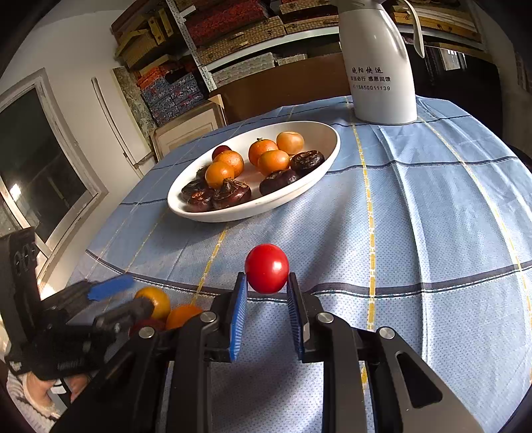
> Would the red cherry tomato @ [266, 268] go between two walls 10 mm apart? Return a boolean.
False
> How distant is the white plate @ [320, 137] from the orange @ [156, 295]? Roughly is fine.
Approximately 286 mm
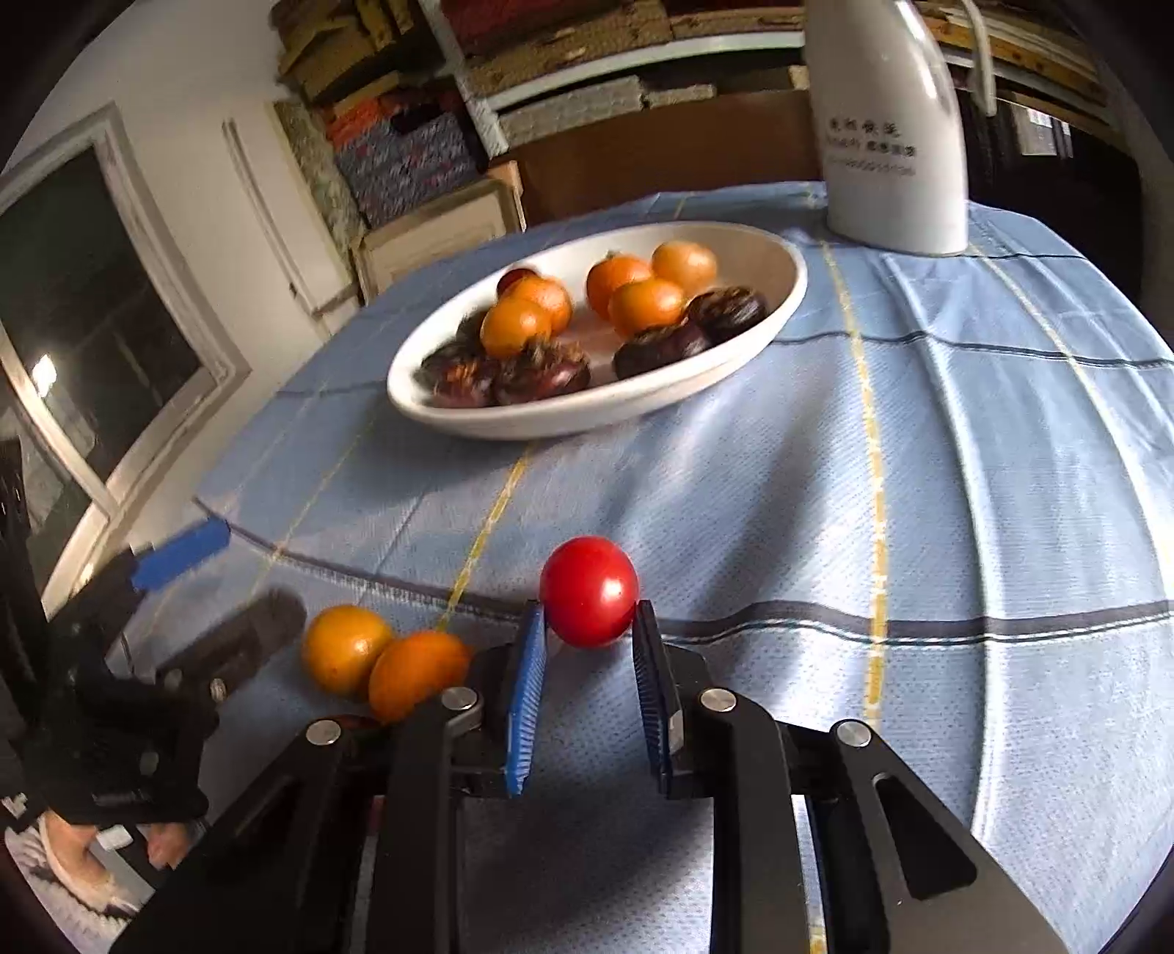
> How distant is the white plate @ [752, 256] from the orange @ [422, 664]? Roughly is fine.
Approximately 284 mm
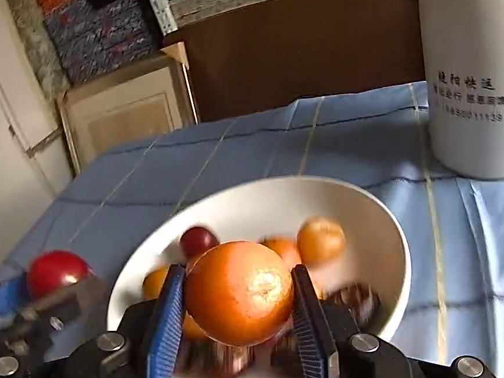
> How distant is the tall white thermos jug @ [481, 38] from the white plate @ [267, 206]? Roughly is fine.
Approximately 273 mm
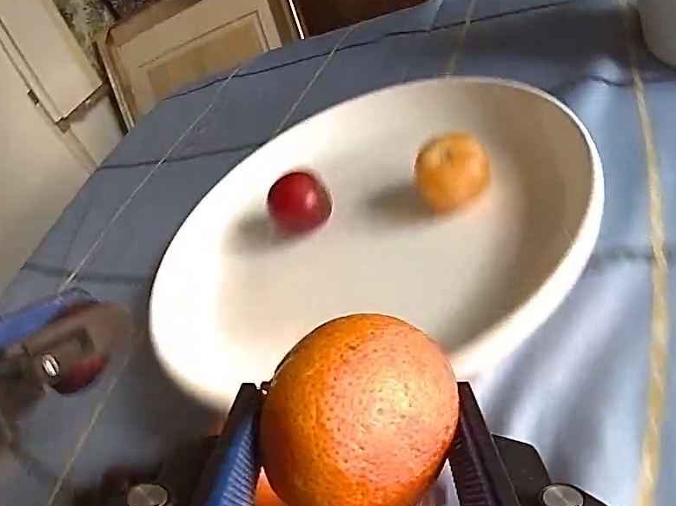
> How distant is the white oval plate @ [476, 276] from the orange @ [361, 409]? Roughly is fine.
Approximately 167 mm
